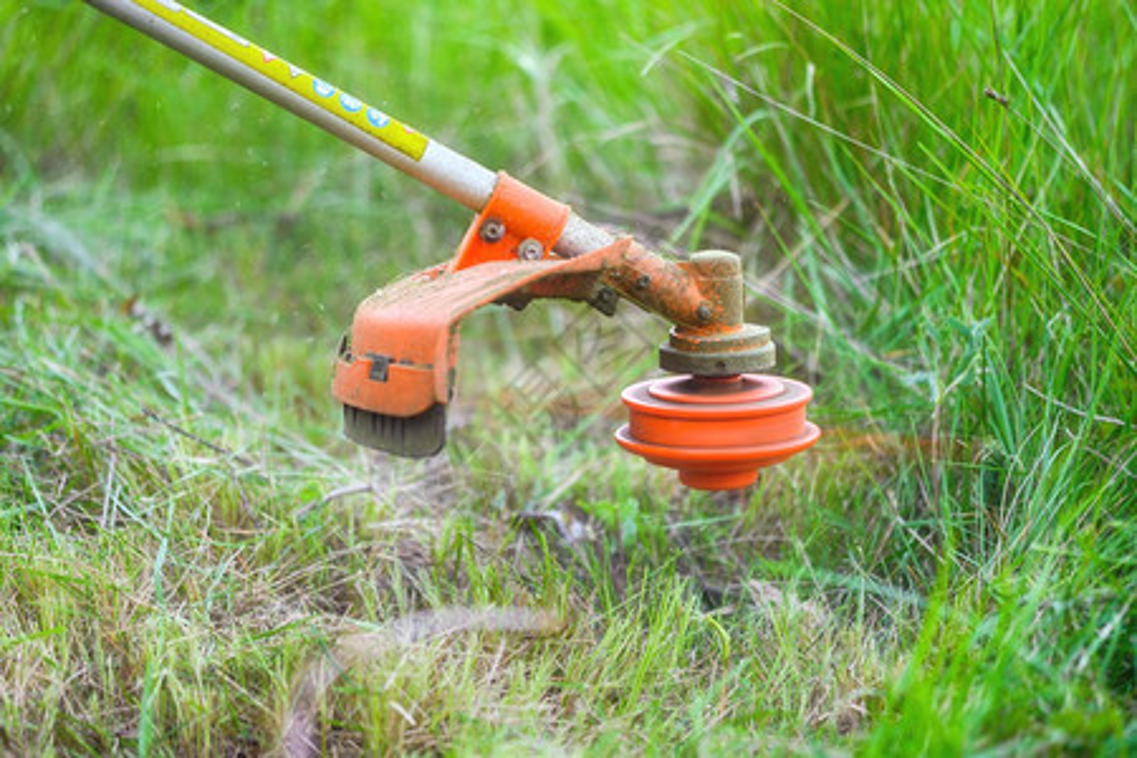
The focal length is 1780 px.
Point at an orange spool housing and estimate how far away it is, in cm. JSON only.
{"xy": [718, 425], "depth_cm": 112.2}
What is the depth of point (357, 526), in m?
1.29
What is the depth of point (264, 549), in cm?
122.3
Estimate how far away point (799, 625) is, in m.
1.15
